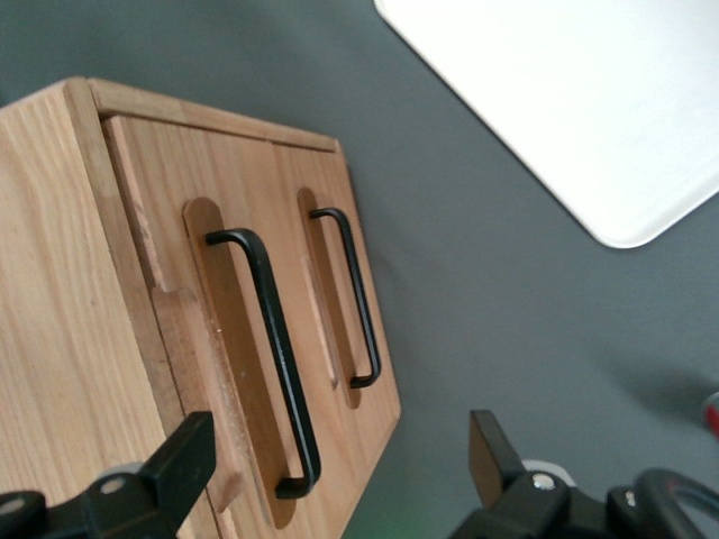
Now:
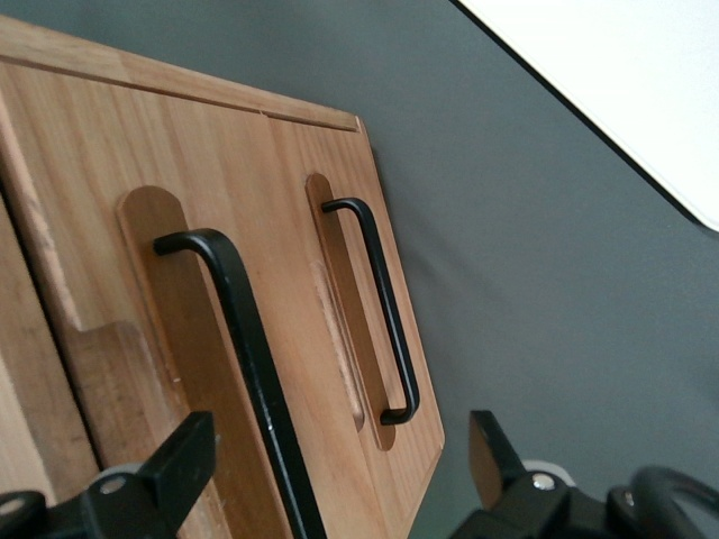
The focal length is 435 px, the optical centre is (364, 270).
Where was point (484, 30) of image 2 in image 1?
[441, 79]
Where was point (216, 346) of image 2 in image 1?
[241, 311]
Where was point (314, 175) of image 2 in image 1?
[303, 189]
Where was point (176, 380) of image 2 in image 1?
[219, 330]
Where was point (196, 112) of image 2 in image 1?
[226, 143]
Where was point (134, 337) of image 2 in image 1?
[192, 300]
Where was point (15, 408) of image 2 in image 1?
[131, 336]
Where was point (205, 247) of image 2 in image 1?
[243, 240]
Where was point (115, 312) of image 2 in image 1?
[182, 281]
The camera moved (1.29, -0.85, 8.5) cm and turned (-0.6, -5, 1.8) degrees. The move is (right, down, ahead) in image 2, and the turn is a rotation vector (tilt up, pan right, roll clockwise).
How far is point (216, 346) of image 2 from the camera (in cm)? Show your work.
In image 1: (241, 311)
Lens distortion: small
Without the rotation = (241, 311) rotated by (0.6, 5, -1.8) degrees = (282, 309)
Parallax in x = 282 − 216 = 66 px
Pixels from centre = 282 − 364 = -82 px
Depth = (focal length × move right − pixels from centre × move ahead) / parallax = (435 × 1.29 − (-82) × 8.5) / 66 = (561.15 − (-697)) / 66 = 1258.15 / 66 = 19.1 cm
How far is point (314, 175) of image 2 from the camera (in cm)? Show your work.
In image 1: (303, 189)
Lens distortion: small
Without the rotation = (303, 189) rotated by (0.6, 5, -1.8) degrees = (339, 186)
Parallax in x = 339 − 314 = 25 px
Pixels from centre = 339 − 364 = -25 px
Depth = (focal length × move right − pixels from centre × move ahead) / parallax = (435 × 1.29 − (-25) × 8.5) / 25 = (561.15 − (-212.5)) / 25 = 773.65 / 25 = 30.9 cm
